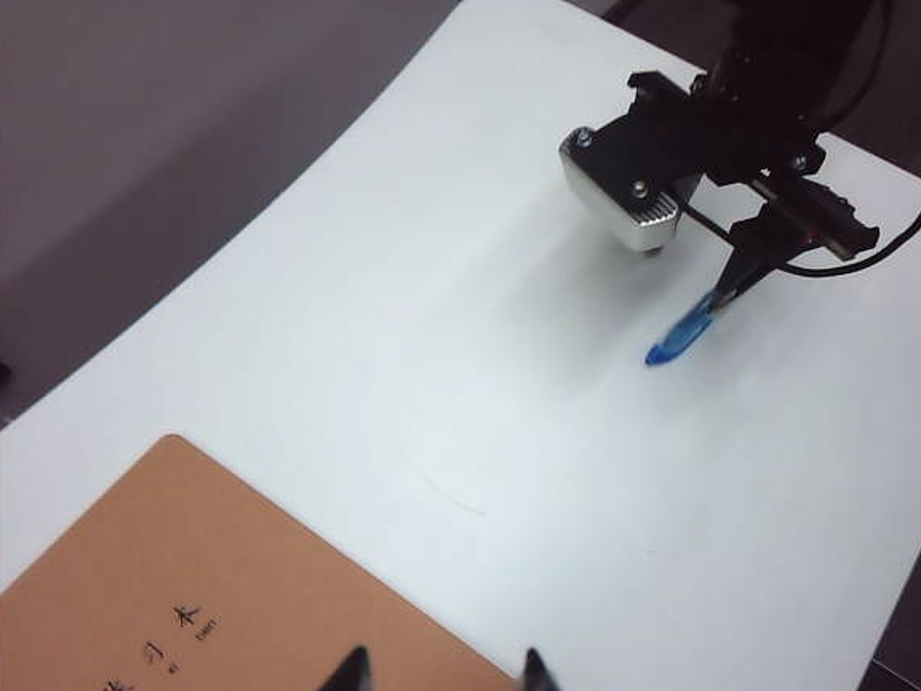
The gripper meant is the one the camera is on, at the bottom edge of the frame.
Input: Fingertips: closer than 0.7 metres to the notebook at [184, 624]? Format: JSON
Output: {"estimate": true}
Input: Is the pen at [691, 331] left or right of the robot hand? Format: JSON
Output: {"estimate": "right"}
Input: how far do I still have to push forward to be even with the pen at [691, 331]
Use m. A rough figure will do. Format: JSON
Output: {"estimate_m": 0.34}
